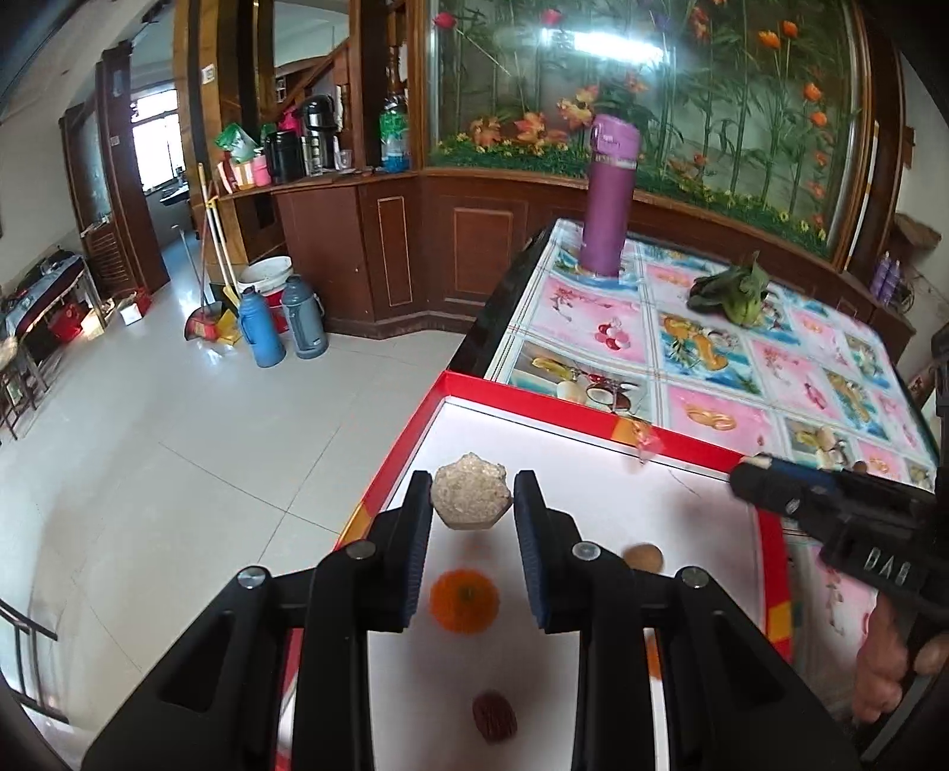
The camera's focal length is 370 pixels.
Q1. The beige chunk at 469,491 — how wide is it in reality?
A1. My estimate is 1.0in.

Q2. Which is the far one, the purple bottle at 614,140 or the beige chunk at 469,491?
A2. The purple bottle is deeper.

